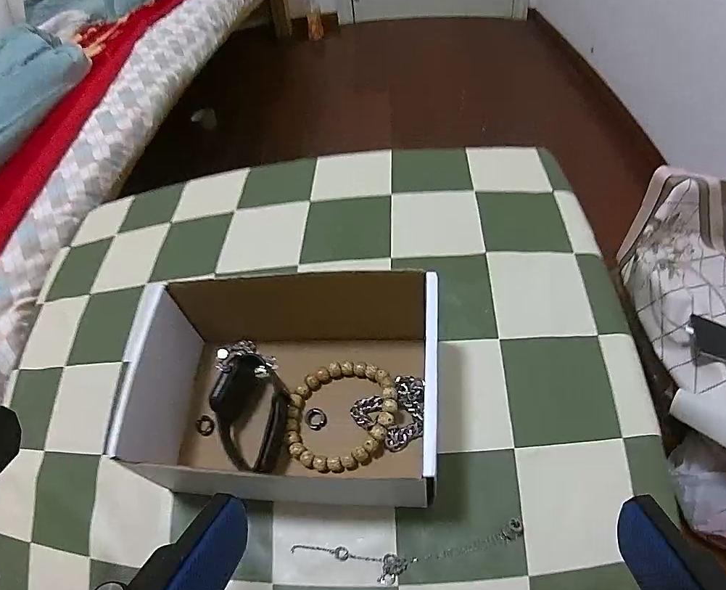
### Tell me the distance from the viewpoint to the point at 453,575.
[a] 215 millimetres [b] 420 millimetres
[a] 215 millimetres

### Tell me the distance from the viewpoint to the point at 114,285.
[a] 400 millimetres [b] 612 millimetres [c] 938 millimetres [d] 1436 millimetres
[a] 400 millimetres

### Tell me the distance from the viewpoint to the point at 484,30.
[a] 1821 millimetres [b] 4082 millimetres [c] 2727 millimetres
[a] 1821 millimetres

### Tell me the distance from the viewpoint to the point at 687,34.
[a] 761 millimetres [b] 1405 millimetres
[a] 761 millimetres

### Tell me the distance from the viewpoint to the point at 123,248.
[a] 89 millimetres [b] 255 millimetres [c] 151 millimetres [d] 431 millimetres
[d] 431 millimetres

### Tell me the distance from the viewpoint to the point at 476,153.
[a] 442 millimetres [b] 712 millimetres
[a] 442 millimetres

